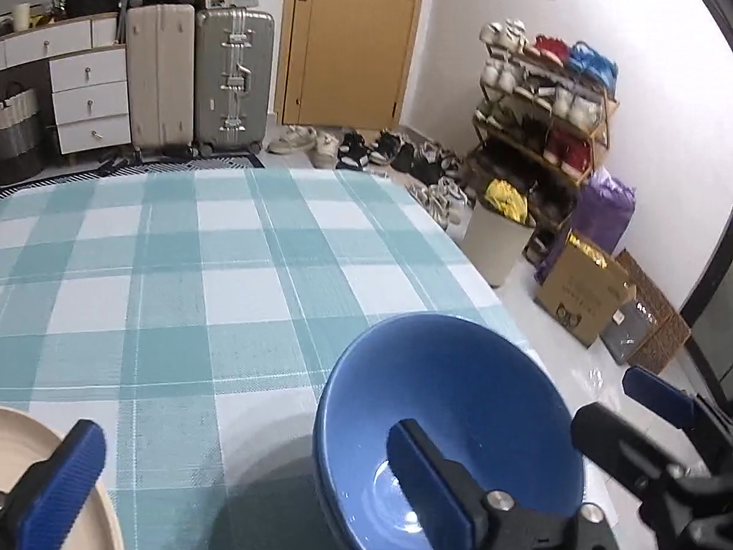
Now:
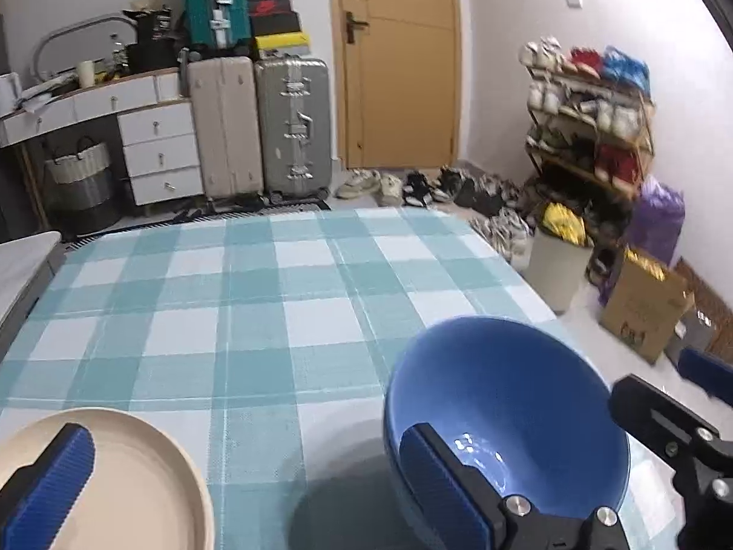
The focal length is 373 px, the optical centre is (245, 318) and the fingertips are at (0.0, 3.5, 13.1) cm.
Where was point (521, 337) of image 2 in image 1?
[478, 340]
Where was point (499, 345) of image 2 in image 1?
[454, 347]
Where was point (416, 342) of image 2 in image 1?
[362, 338]
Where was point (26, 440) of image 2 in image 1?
out of view
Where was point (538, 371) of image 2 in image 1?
[490, 377]
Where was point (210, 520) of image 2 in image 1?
[117, 532]
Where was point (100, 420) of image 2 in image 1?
out of view
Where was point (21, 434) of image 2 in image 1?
out of view
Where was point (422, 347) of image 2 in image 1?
[368, 344]
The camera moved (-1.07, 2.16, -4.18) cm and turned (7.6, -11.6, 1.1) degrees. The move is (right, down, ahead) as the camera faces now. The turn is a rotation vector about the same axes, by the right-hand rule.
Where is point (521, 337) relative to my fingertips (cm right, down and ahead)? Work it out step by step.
In image 1: (478, 340)
Lens distortion: too large to triangulate
Estimated depth ≈ 20.8 cm
Right of the camera ≈ 19.3 cm
Down from the camera ≈ 1.3 cm
Offset = (right, down, depth) - fingertips = (19.3, 1.3, 20.8) - (0.0, 3.5, 13.1) = (19.3, -2.2, 7.7) cm
Is that point where the fingertips would close? no
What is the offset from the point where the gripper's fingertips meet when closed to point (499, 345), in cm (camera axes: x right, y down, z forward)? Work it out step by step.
In image 1: (454, 347)
Lens distortion: too large to triangulate
Estimated depth ≈ 21.5 cm
Right of the camera ≈ 17.6 cm
Down from the camera ≈ 1.9 cm
Offset = (right, down, depth) - fingertips = (17.6, 1.9, 21.5) - (0.0, 3.5, 13.1) = (17.6, -1.6, 8.4) cm
Is that point where the fingertips would close? no
